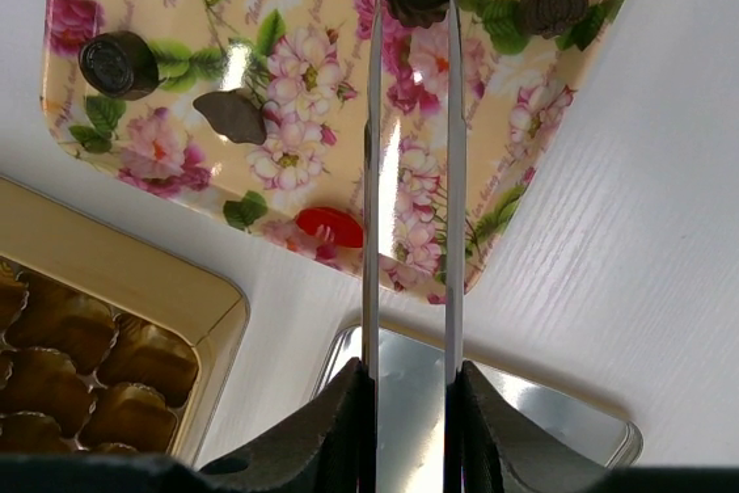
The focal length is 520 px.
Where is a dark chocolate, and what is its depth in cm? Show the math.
Location: (231, 112)
Edges: (216, 131), (252, 102)
Apparent span = sqrt((252 - 216)^2 + (131 - 102)^2) = 46 px
Actual span: about 2.0 cm
Distance from the camera = focal length * actual span / apparent span = 520 * 2.0 / 46 = 22.6 cm
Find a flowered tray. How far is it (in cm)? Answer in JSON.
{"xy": [295, 49], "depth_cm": 21.8}
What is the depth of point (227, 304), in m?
0.257
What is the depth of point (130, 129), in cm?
23.8
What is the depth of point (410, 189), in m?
0.242
